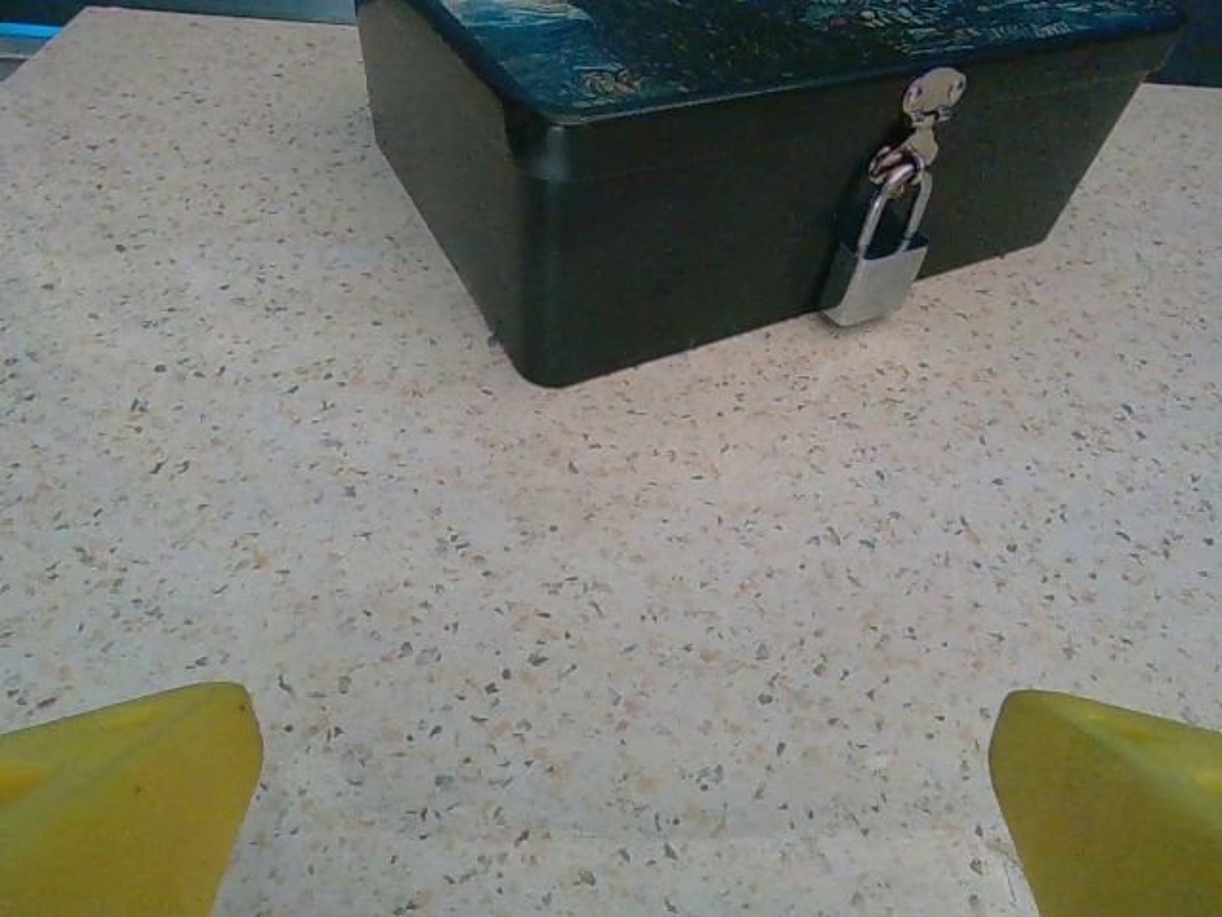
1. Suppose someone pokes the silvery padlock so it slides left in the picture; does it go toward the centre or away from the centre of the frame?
Toward the centre
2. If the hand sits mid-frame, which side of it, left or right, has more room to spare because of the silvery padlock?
Left
